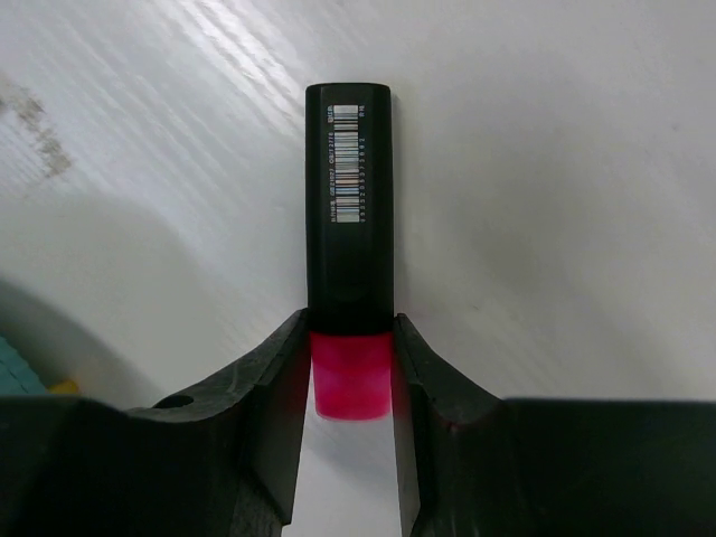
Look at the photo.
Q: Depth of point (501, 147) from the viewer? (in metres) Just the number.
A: 0.137
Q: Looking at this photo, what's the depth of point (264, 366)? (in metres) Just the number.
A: 0.095
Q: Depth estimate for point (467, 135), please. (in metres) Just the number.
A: 0.136
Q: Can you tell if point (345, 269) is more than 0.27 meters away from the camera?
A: nope
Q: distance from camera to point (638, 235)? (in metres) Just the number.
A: 0.145
